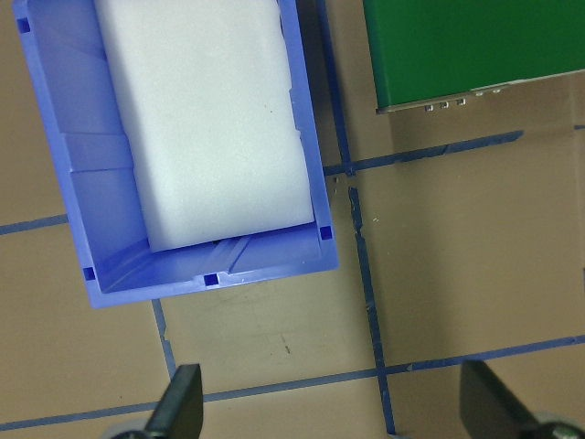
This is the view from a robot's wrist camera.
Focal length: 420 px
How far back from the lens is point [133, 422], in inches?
Approximately 20.2 inches.
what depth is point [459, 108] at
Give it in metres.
That's 0.434 metres.
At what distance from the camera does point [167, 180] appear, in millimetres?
About 432 millimetres from the camera.
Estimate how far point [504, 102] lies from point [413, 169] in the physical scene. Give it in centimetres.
They're about 11.1 centimetres apart.
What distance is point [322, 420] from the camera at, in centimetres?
50.1 centimetres, roughly.
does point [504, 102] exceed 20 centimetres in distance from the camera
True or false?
True
